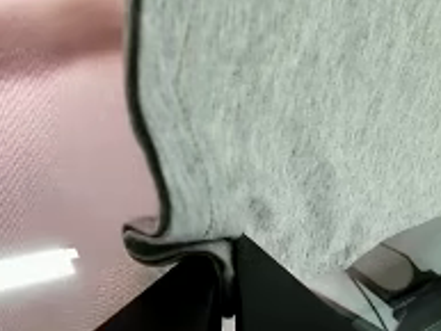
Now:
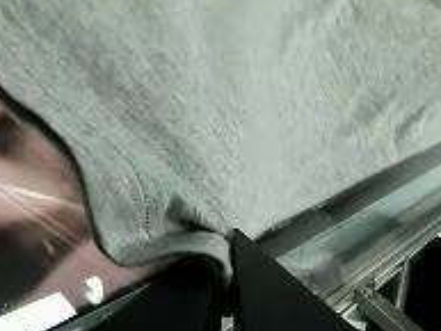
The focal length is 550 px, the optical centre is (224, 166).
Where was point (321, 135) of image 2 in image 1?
out of view
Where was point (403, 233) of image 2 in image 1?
out of view
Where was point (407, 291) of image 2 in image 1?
out of view
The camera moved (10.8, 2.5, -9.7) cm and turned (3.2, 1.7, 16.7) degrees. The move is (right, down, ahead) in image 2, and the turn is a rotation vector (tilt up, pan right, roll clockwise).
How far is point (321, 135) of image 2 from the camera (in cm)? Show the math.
In image 1: out of view, so can't triangulate
Estimated depth ~ 49.0 cm
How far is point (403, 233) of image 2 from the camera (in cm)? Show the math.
In image 1: out of view, so can't triangulate
Estimated depth ~ 72.6 cm
